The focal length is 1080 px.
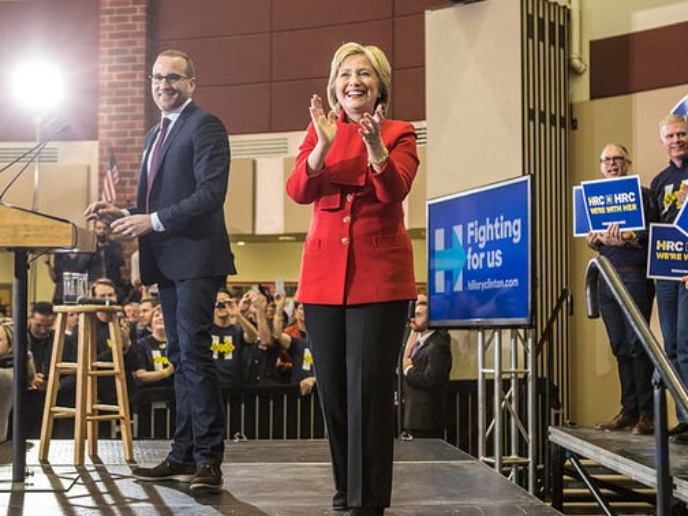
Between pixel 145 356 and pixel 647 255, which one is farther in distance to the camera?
pixel 145 356

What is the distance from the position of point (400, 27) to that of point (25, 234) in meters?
6.90

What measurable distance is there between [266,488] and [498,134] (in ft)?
15.1

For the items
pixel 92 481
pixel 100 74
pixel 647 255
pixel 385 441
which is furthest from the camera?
pixel 100 74

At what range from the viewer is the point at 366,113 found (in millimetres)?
2972

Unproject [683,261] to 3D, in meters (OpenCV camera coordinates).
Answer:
(1.60, 0.02, 5.03)

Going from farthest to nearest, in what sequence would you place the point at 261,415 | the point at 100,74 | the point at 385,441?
the point at 100,74, the point at 261,415, the point at 385,441

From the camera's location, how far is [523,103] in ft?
25.8

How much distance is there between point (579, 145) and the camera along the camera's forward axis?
27.4ft

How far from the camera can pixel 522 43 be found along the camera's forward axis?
7835 mm

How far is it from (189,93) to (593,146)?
195 inches

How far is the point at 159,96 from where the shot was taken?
4.01 m

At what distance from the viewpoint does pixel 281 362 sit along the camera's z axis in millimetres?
7819

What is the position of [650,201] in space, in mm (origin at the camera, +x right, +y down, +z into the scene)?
(1564, -289, 5457)

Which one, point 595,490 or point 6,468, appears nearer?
point 6,468

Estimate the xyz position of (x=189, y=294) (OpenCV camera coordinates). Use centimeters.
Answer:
(-54, 13, 381)

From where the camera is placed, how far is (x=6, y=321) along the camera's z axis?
26.7ft

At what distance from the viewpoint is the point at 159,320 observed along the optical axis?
7.41 meters

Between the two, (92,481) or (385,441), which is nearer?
(385,441)

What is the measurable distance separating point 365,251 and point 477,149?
199 inches

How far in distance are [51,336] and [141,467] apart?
347 centimetres

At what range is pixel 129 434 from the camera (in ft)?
15.0

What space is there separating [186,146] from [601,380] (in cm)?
507
